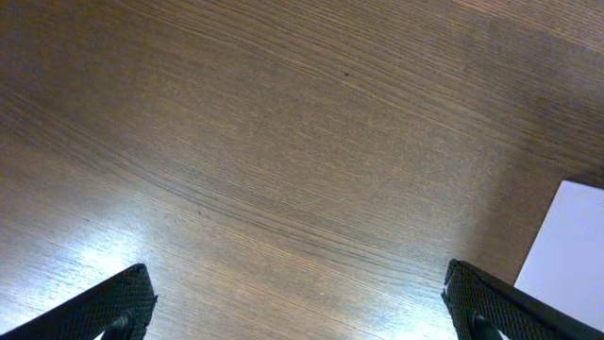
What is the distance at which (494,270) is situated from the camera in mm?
308

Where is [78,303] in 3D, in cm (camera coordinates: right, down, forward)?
(-5.0, 3.0, 6.7)

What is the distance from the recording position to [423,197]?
11.90 inches

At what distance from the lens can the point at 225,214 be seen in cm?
32.4

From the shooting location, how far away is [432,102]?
28.7cm

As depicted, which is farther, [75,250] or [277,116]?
[75,250]

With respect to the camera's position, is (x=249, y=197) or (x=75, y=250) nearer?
(x=249, y=197)

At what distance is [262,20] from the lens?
289 mm

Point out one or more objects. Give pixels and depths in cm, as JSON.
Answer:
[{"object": "container", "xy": [566, 250], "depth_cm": 28.6}]

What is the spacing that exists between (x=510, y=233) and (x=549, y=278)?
5.3 cm

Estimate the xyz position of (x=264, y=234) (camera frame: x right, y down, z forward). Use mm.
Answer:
(-40, 67, 324)

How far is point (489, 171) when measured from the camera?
29.3cm

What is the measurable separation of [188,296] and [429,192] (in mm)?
285

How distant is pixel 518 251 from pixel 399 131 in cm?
17.0

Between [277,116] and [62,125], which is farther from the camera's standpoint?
[62,125]

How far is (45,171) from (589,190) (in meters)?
0.549

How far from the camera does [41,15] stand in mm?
306

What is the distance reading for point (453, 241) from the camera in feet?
1.006
